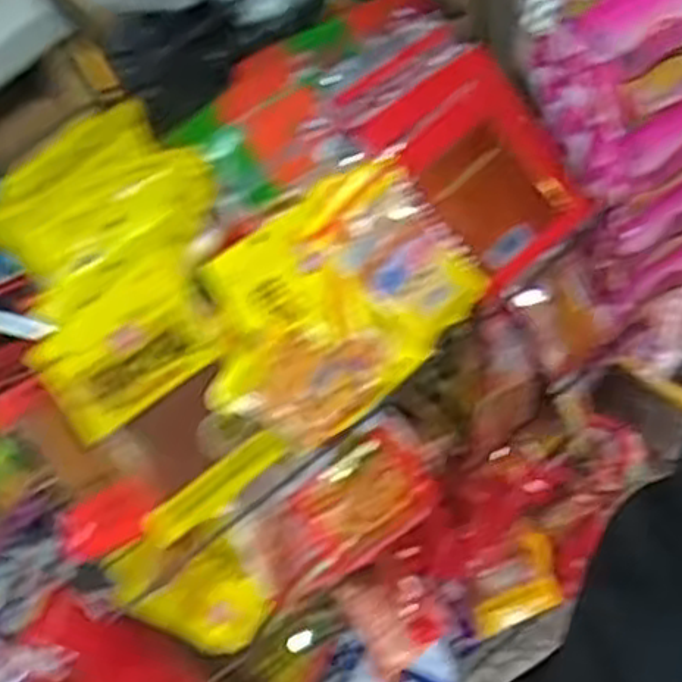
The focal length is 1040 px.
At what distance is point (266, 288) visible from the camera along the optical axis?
79.3cm

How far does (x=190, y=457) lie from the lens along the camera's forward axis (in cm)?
77.3

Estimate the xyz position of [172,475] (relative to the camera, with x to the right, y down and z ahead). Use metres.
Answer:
(-0.121, 0.097, 0.772)

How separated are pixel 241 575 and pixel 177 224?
322 mm

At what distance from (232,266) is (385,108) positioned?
0.178 meters

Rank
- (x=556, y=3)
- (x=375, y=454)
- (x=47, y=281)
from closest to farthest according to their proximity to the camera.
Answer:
(x=556, y=3) < (x=47, y=281) < (x=375, y=454)

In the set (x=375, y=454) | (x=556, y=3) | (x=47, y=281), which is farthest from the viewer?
(x=375, y=454)

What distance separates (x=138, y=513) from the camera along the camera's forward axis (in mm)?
765

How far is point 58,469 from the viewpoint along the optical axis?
0.792 m

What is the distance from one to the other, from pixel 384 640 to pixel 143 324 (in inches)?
17.26

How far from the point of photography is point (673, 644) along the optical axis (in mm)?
420

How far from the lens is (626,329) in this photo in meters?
0.999

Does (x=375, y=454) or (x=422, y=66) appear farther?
(x=375, y=454)

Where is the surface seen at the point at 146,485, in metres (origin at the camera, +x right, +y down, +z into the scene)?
(-0.139, 0.103, 0.766)

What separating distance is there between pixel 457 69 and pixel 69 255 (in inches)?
13.03

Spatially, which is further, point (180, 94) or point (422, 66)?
point (180, 94)

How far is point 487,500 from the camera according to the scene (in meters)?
1.036

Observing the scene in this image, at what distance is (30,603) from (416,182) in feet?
2.667

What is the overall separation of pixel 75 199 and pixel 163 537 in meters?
0.253

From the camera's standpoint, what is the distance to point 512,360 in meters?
0.891

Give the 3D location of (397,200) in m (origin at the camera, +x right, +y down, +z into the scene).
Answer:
(0.044, -0.110, 0.809)

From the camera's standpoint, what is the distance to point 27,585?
1.293 m

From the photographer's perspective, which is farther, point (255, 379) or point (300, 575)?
point (300, 575)
